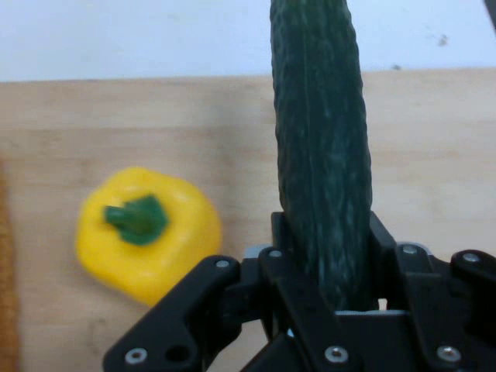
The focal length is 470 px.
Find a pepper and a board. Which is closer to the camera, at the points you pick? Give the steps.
Pepper: at (148, 233), depth ≈ 27.0 cm
Board: at (434, 178), depth ≈ 33.2 cm
Compare the depths: 27.0 < 33.2
Answer: pepper
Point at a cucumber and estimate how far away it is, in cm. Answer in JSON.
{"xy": [319, 148], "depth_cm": 16.4}
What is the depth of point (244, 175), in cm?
34.2
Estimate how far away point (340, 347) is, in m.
0.10
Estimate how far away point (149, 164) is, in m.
0.35
